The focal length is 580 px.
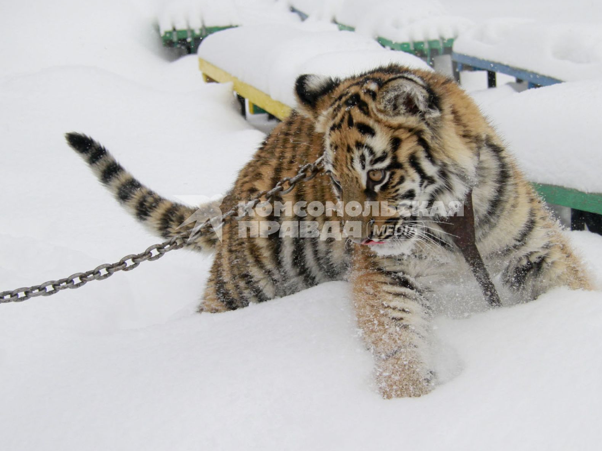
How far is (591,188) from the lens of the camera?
10.5ft

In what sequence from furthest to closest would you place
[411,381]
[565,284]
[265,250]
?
[265,250] → [565,284] → [411,381]

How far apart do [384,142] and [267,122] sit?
17.1 feet

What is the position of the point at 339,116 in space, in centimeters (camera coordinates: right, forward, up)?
(14, 206, 39)

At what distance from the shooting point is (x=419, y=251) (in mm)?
2150

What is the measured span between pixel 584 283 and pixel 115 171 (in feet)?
7.13

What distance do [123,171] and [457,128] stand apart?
1671mm

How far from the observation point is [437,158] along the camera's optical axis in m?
2.01

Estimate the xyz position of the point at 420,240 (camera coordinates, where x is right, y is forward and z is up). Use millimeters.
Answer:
(439, 2112, -56)

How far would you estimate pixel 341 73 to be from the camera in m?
4.48

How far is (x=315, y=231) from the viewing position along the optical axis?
2511mm

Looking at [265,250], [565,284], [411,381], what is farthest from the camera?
[265,250]

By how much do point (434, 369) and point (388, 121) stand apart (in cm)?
85

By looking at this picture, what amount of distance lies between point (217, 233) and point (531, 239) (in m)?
1.55

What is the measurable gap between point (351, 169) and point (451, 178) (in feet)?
1.18

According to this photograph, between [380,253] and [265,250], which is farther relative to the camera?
[265,250]

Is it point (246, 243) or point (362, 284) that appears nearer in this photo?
point (362, 284)

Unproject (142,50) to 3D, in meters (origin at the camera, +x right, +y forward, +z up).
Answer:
(-2.69, 9.92, 3.00)

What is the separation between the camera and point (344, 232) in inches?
86.6

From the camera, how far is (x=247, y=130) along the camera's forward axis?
6099 mm

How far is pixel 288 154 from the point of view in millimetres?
2625

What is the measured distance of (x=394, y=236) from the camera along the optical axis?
6.80ft

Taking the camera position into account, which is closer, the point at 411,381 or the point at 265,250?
the point at 411,381
